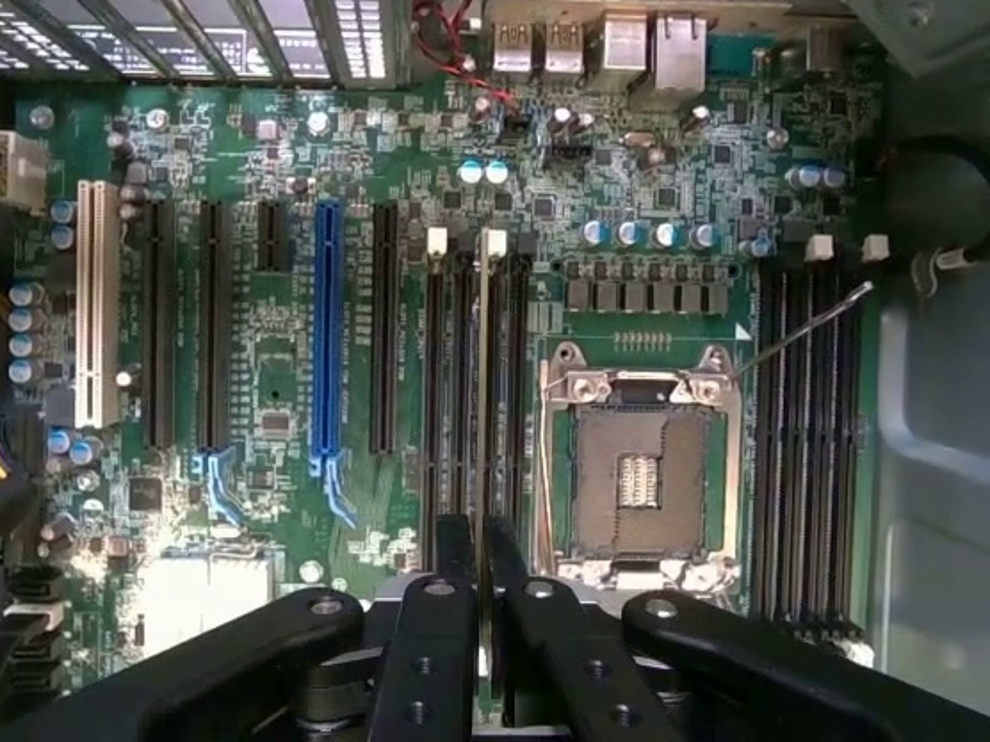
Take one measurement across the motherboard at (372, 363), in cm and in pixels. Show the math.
Actual span ≈ 27.5 cm
Edges: (17, 389), (760, 335)
Span in pixels = sqrt((760 - 17)^2 + (389 - 335)^2) = 745 px
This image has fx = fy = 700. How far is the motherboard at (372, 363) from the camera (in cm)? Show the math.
Depth = focal length * actual span / span in pixels = 700 * 27.5 / 745 = 25.8 cm
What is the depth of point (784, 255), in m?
0.25
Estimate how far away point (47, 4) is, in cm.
18.9
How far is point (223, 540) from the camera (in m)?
0.26
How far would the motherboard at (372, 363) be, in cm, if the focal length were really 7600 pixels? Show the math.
Depth = focal length * actual span / span in pixels = 7600 * 27.5 / 745 = 280.5 cm
